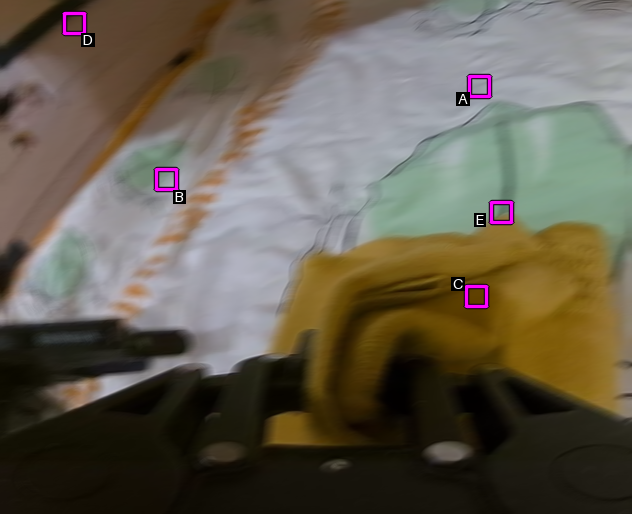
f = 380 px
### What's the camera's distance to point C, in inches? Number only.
4.4

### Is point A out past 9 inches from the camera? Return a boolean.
true

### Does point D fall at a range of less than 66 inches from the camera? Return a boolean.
true

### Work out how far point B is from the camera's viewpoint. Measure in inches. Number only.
24.2

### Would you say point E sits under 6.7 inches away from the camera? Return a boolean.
false

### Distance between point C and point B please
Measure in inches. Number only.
24.0

